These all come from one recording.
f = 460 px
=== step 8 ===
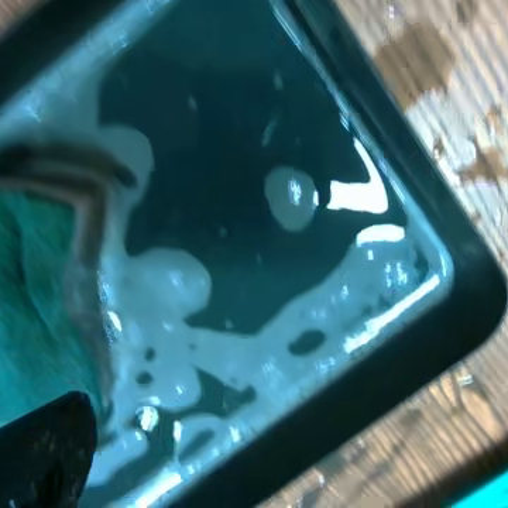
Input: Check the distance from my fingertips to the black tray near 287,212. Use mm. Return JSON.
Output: {"result_mm": 111}
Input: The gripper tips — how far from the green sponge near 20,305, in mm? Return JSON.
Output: {"result_mm": 137}
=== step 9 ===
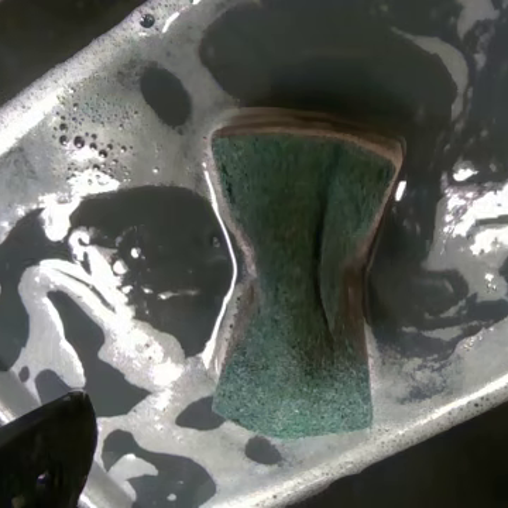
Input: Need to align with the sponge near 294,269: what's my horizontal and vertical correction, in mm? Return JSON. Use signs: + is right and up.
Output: {"right_mm": -6, "up_mm": 14}
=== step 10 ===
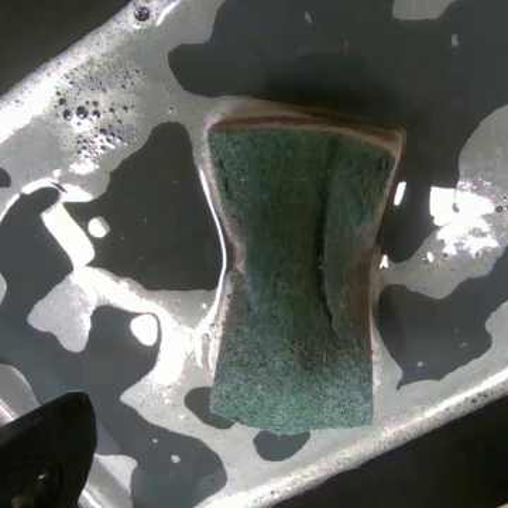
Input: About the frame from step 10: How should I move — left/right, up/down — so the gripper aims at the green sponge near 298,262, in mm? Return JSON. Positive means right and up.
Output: {"right_mm": -4, "up_mm": 16}
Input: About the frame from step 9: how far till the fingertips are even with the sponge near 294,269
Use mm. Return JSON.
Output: {"result_mm": 40}
